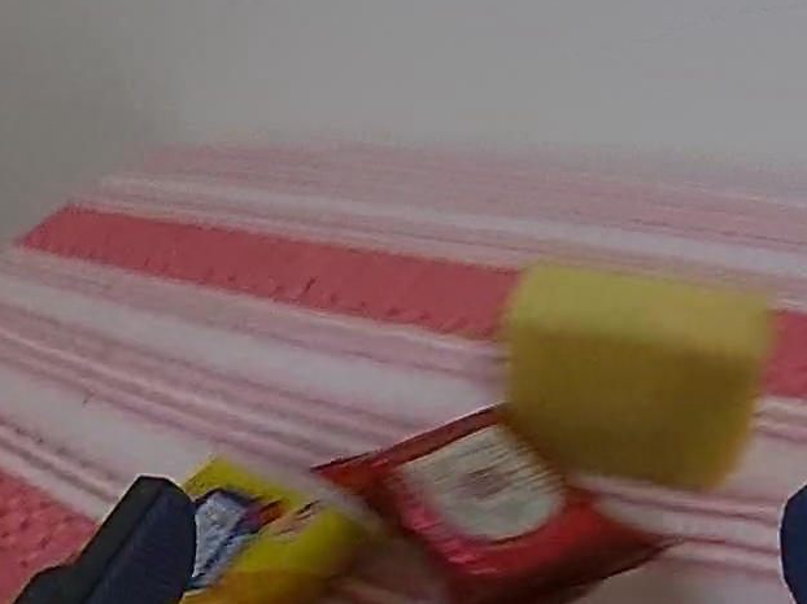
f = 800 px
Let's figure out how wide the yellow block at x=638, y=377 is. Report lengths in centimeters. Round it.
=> Approx. 6 centimeters
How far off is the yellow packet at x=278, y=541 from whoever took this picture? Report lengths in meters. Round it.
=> Approx. 0.18 meters
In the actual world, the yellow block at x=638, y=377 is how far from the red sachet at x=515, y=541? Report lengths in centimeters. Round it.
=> Approx. 5 centimeters
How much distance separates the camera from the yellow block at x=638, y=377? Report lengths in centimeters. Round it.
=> Approx. 19 centimeters
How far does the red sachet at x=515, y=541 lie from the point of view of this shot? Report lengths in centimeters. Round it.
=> Approx. 17 centimeters
